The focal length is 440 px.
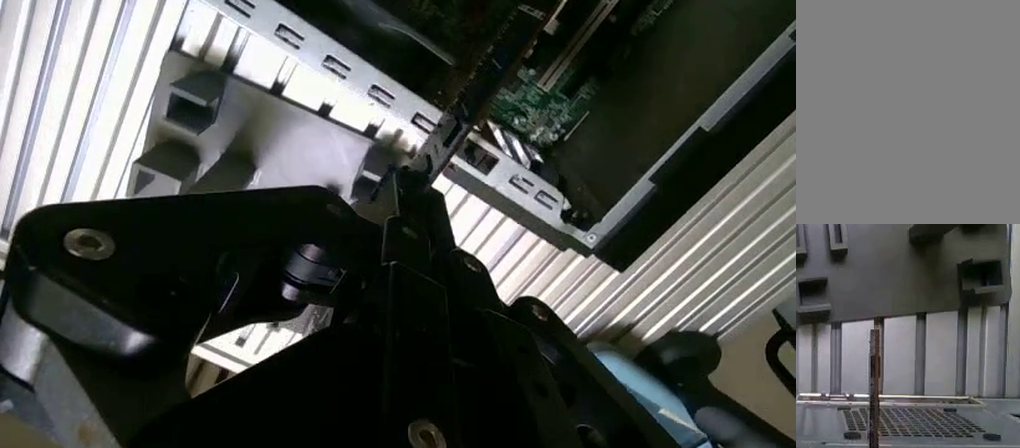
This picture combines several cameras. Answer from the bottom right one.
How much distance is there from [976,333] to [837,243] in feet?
0.499

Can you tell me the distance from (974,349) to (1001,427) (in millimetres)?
135

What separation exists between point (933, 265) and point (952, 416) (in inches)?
5.83

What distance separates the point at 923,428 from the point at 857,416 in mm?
50

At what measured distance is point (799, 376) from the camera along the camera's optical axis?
384 mm

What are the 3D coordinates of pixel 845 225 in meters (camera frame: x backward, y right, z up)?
(-0.385, -0.055, 0.097)

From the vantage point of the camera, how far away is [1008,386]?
1.394 feet

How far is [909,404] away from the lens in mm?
362

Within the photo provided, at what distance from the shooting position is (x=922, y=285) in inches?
15.81

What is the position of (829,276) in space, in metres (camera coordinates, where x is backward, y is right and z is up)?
(-0.383, -0.070, 0.053)

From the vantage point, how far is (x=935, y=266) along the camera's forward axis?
0.403 meters

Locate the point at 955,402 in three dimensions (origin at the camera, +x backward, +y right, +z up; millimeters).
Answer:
(-382, 40, -58)

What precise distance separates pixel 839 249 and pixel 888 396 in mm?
137

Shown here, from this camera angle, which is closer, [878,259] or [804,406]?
[804,406]

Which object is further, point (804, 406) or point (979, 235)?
point (979, 235)

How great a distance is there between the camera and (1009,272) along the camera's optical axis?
38.8 centimetres

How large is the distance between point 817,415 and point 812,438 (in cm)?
6.2

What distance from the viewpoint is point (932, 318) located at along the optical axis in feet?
1.342

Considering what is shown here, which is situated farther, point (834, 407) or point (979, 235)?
point (979, 235)

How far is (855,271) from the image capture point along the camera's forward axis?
15.29 inches

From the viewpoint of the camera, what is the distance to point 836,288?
0.385m
